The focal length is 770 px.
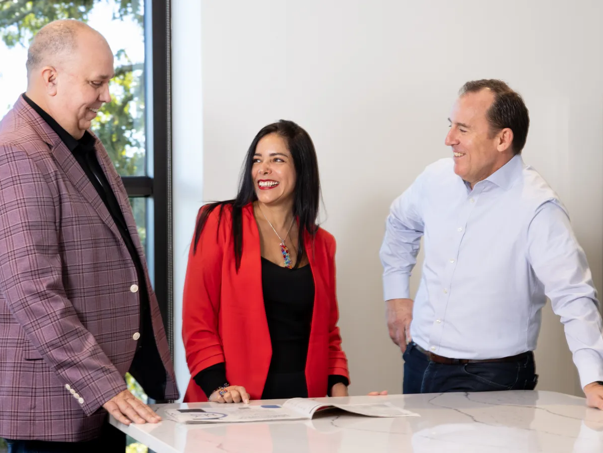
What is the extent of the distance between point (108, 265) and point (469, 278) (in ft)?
3.46

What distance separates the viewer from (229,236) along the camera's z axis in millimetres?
2215

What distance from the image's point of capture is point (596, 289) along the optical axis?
10.8 feet

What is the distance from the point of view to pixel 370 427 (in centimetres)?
159

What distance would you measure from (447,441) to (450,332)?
2.63 feet

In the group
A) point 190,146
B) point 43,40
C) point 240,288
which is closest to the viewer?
point 43,40

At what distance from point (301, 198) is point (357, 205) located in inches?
22.7

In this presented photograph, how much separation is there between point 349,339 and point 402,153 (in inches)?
29.1

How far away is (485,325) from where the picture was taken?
2.21 m

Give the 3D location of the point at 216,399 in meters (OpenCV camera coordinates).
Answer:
(-0.22, 0.45, 2.00)

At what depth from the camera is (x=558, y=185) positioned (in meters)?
3.21

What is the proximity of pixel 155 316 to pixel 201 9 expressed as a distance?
1.22 m

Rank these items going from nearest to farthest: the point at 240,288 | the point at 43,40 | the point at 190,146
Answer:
the point at 43,40
the point at 240,288
the point at 190,146

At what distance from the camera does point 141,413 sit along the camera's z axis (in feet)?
5.16

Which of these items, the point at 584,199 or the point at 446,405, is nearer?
the point at 446,405

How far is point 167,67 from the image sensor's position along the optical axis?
9.76 feet

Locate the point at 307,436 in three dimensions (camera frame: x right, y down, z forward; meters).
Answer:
(0.01, 0.40, 1.49)

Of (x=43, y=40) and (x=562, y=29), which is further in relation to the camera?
(x=562, y=29)

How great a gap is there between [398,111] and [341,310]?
0.79 metres

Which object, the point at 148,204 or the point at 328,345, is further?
the point at 148,204

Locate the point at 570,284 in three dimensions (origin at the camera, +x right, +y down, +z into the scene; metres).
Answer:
(0.70, 0.15, 2.02)

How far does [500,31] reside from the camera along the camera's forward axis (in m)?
3.12

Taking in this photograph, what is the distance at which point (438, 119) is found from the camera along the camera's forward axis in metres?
3.03
